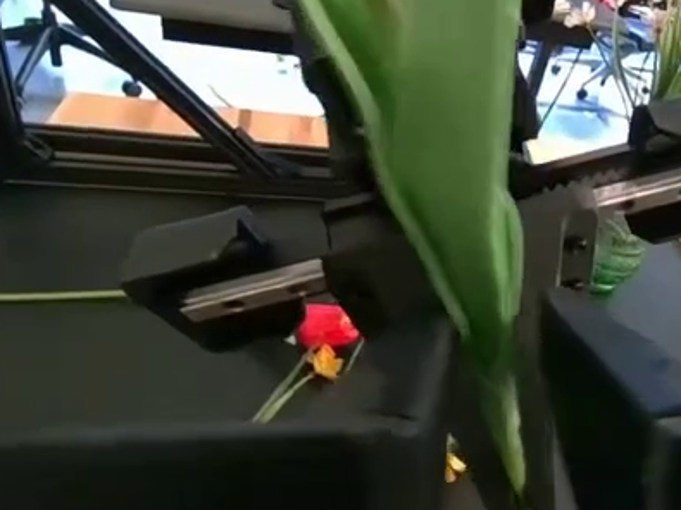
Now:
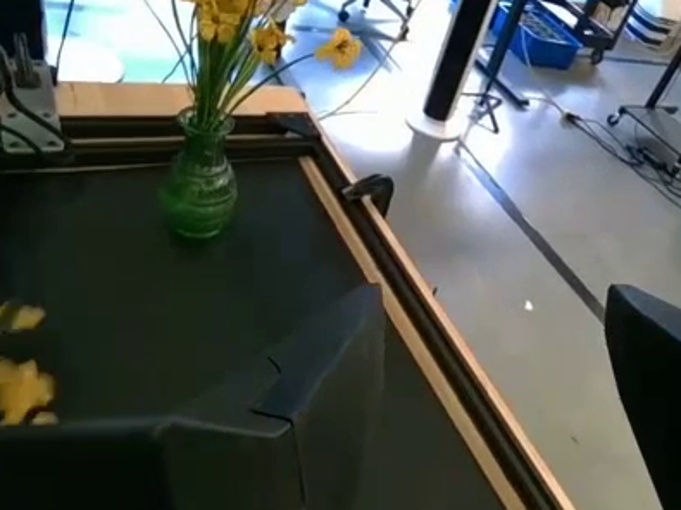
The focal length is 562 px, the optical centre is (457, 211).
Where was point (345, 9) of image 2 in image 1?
[584, 88]
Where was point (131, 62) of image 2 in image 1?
hidden
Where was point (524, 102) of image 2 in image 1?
out of view
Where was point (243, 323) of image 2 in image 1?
hidden
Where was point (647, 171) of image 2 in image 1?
out of view
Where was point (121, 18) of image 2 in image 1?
hidden
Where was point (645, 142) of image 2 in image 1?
out of view
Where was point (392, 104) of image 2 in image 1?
hidden
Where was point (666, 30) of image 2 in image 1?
out of view
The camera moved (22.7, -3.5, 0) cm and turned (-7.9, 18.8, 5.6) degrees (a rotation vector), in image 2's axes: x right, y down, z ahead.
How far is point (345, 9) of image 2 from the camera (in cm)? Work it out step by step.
Same point in image 1: (584, 88)
Lens distortion: small
Corrected for the turn = (584, 88) rotated by (7.9, -18.8, -5.6) degrees = (382, 3)
Shift in x = 382 − 345 = 37 px
Pixels from centre = 382 − 457 = -75 px
Depth = (focal length × move right − pixels from centre × move ahead) ÷ shift = (562 × 22.7 − (-75) × 0) ÷ 37 = (12757.4 − 0) ÷ 37 = 12757.4 ÷ 37 = 344.8 cm
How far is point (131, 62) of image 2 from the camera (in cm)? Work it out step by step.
Same point in image 1: hidden, so can't triangulate
Depth by eye ≈ 223.9 cm
